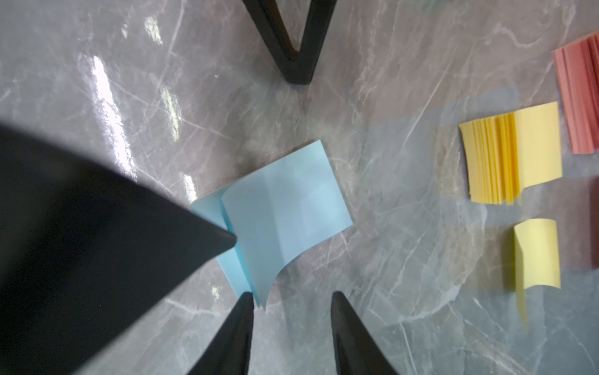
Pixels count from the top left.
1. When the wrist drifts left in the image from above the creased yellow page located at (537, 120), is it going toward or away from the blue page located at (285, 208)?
toward
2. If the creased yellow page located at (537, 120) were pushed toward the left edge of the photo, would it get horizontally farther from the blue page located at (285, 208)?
no
